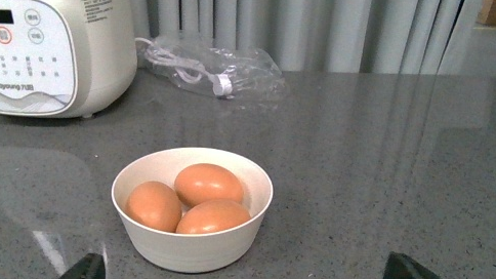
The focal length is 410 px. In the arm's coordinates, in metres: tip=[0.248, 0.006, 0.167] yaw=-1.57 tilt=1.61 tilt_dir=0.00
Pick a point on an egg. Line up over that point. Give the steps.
Egg: pixel (217, 214)
Going straight down, the gripper lands: below the image
Gap right in the image ≈ 0.000 m
Gap up in the image ≈ 0.153 m
Image right, in the arm's axes = (cos(yaw), sin(yaw)) = (cos(-1.57), sin(-1.57)) = (0.001, -1.000)
Image up, in the arm's axes = (-sin(yaw), cos(yaw)) = (1.000, 0.001)
Move = gap right · image right + gap up · image up = 0.000 · (0.001, -1.000) + 0.153 · (1.000, 0.001) = (0.153, 0.000) m
New position = tip + move = (0.248, 0.006) + (0.153, 0.000) = (0.401, 0.006) m
Distance to move = √(0.153² + 0.000²) = 0.153 m
Already lined up (within 0.02 m)? 0.153 ≥ 0.02, so no
